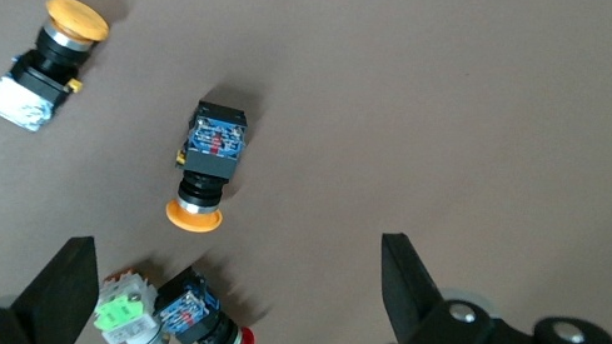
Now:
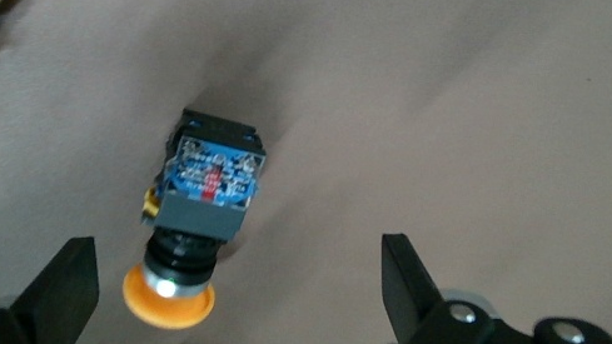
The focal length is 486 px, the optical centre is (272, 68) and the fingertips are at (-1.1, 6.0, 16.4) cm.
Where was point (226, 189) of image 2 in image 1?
[224, 147]
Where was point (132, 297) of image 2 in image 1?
[172, 215]
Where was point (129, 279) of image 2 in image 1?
[169, 206]
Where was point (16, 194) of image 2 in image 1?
[100, 155]
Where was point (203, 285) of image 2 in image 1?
[215, 207]
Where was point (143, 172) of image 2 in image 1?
[175, 140]
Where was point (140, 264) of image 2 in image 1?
[176, 195]
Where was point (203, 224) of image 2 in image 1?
[212, 168]
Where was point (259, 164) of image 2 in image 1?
[244, 132]
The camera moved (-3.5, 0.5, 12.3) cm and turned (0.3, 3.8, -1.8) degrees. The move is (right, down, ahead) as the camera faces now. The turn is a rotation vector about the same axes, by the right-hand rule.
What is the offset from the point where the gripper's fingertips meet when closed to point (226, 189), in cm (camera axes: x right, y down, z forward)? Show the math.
Match in image 1: (224, 147)
Lens distortion: small
Without the rotation = (224, 147) rotated by (-0.3, -3.8, 1.8) degrees = (189, 148)
Parallax in y = 148 − 189 = -41 px
Pixels from centre = 148 − 68 = 80 px
Depth = (focal length × move down − pixels from centre × move ahead) ÷ parallax = (486 × 0.5 − 80 × 12.3) ÷ (-41) = (243 − 984) ÷ (-41) = -741 ÷ (-41) = 18.1 cm
Right of the camera = (x − centre x) × depth ÷ focal length = (226 − 272) × 18.1 ÷ 486 = -1.7 cm
Down from the camera = (y − centre y) × depth ÷ focal length = (189 − 68) × 18.1 ÷ 486 = 4.5 cm
From the fingertips = (right, down, depth) − fingertips = (-1.7, 4.5, 18.1) − (-1.1, 6.0, 16.4) = (-0.6, -1.5, 1.7) cm
Is that point where the fingertips would close? no
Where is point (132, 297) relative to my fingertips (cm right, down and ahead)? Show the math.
Match in image 1: (172, 215)
Lens distortion: small
Without the rotation = (172, 215) rotated by (-0.3, -3.8, 1.8) degrees = (133, 216)
Parallax in y = 216 − 297 = -81 px
Pixels from centre = 216 − 68 = 148 px
Depth = (focal length × move down − pixels from centre × move ahead) ÷ parallax = (486 × 0.5 − 148 × 12.3) ÷ (-81) = (243 − 1820.4) ÷ (-81) = -1577.4 ÷ (-81) = 19.5 cm
Right of the camera = (x − centre x) × depth ÷ focal length = (132 − 272) × 19.5 ÷ 486 = -5.6 cm
Down from the camera = (y − centre y) × depth ÷ focal length = (297 − 68) × 19.5 ÷ 486 = 9.2 cm
From the fingertips = (right, down, depth) − fingertips = (-5.6, 9.2, 19.5) − (-1.1, 6.0, 16.4) = (-4.5, 3.2, 3.1) cm
Is that point where the fingertips would close? no
